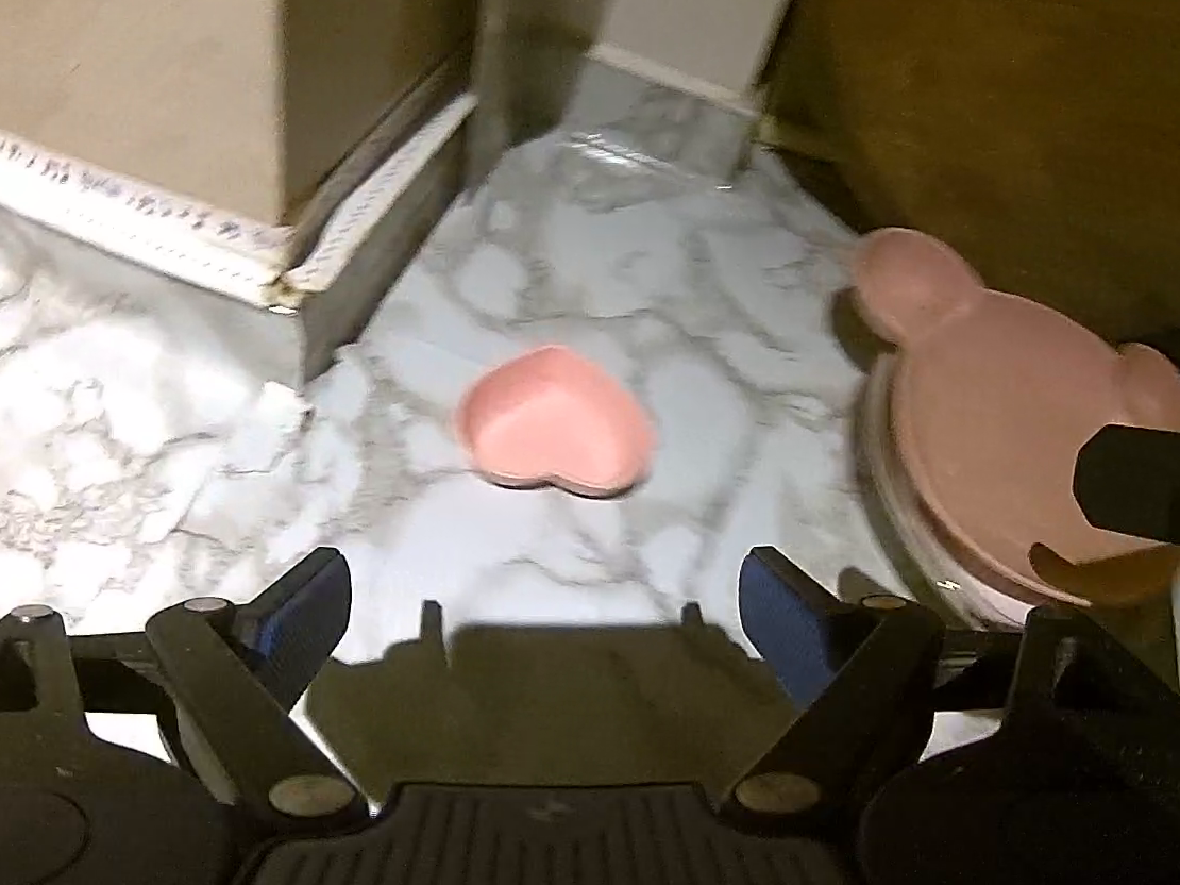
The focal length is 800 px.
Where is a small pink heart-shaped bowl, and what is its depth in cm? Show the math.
Location: (556, 434)
Opposite edges: (458, 407), (655, 430)
Span in pixels = sqrt((655 - 458)^2 + (430 - 407)^2) = 198 px
Physical span ≈ 7.8 cm
Distance = focal length * physical span / span in pixels = 800 * 7.8 / 198 = 31.5 cm
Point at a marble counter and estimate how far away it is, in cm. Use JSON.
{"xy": [24, 429], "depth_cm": 27.5}
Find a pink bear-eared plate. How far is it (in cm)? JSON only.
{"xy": [1024, 429], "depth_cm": 34.7}
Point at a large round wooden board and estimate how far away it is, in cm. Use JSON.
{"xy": [1088, 24], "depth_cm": 29.8}
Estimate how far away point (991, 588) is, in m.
0.294
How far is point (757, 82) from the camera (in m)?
0.430
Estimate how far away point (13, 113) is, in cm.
26.9
